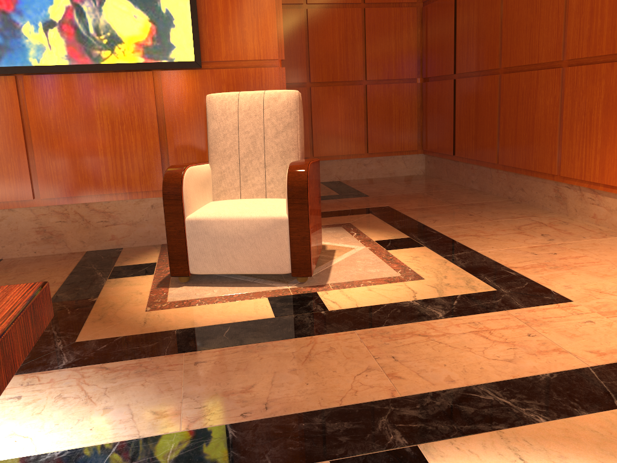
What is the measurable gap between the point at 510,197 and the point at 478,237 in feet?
4.42

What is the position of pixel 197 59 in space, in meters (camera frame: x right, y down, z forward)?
(-0.69, -0.93, 3.31)

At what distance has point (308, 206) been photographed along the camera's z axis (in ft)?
8.46

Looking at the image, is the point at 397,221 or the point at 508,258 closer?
the point at 508,258

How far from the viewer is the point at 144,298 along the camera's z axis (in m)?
2.57

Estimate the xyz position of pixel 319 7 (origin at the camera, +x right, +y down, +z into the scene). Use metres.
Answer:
(0.11, -2.13, 5.62)

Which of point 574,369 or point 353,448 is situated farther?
point 574,369

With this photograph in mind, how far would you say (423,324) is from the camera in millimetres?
2138

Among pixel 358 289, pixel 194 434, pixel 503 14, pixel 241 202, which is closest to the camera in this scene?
pixel 194 434

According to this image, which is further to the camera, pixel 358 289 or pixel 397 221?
pixel 397 221

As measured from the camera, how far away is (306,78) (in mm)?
5733

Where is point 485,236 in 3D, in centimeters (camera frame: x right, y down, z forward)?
(113, 17, 340)

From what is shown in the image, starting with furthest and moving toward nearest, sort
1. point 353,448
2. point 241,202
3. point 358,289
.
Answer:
point 241,202
point 358,289
point 353,448

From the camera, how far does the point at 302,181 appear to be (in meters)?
2.57

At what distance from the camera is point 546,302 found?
2302mm

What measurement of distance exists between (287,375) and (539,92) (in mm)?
3157

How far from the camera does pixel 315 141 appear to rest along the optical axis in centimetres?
585

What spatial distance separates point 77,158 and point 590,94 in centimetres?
330

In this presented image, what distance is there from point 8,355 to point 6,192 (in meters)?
2.77

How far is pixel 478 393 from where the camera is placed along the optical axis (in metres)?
1.62

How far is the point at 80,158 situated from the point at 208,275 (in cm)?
121

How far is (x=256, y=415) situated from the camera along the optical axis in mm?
1562

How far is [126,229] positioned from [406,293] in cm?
197
